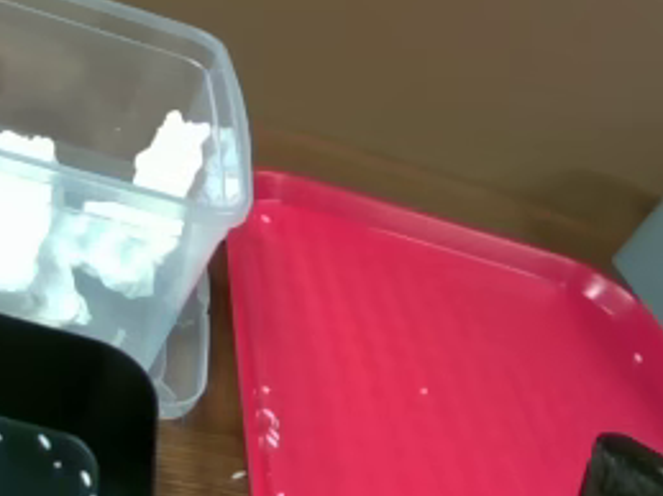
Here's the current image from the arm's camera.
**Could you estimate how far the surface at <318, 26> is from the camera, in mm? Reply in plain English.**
Along the camera's viewing axis, the surface at <318, 26> is 604 mm out.

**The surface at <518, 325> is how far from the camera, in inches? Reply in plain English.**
The distance between the lens and the surface at <518, 325> is 21 in.

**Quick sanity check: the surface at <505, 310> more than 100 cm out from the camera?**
No

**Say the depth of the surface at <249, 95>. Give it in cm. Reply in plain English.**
In this image, the depth of the surface at <249, 95> is roughly 63 cm.

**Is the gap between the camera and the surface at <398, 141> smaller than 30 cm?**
No

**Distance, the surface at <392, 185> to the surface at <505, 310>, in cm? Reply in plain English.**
The 3D distance between the surface at <392, 185> and the surface at <505, 310> comes to 14 cm.

